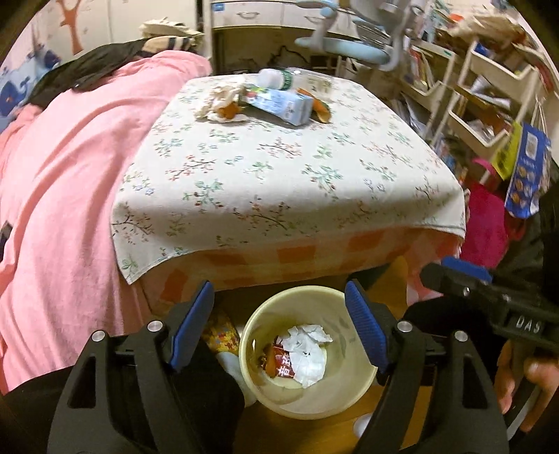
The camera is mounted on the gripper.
sensor-to-plastic bottle at pixel (276, 78) distance (millimeters) = 290
pixel (385, 162) distance from viewpoint (millimeters) = 260
the bin at pixel (360, 377) distance from viewpoint (millimeters) = 275
